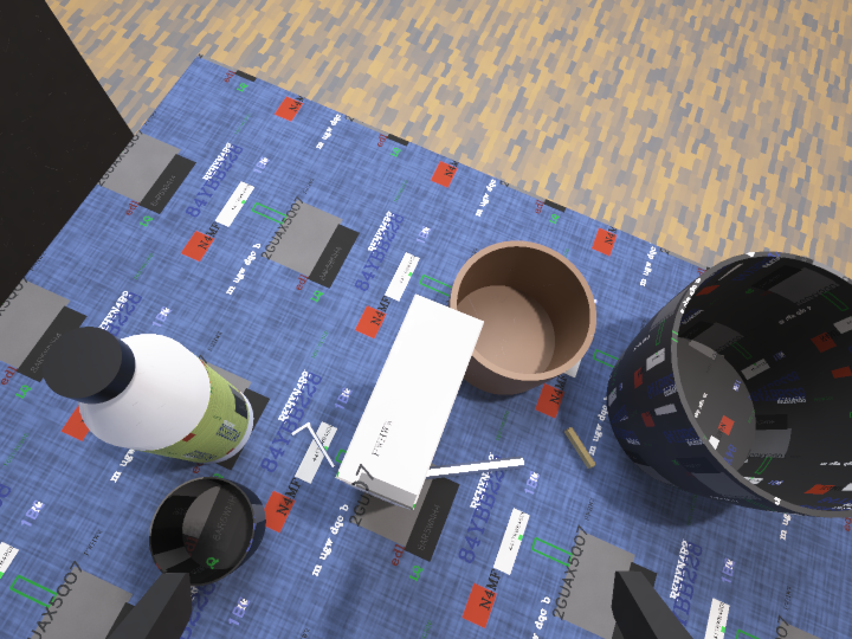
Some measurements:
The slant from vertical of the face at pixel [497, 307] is 90°.
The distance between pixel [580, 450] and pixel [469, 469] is 8.7 cm.
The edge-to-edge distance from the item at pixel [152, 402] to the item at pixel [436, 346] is 8.4 cm.
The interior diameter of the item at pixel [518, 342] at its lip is 9.4 cm.
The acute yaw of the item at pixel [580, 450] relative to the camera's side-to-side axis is 60°.
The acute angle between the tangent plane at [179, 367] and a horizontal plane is 66°.
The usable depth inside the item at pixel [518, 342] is 6.5 cm.
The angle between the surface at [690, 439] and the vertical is 2°.
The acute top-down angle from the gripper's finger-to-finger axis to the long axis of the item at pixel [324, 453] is 55°.
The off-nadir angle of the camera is 20°.
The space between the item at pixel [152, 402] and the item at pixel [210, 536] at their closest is 1.2 cm.
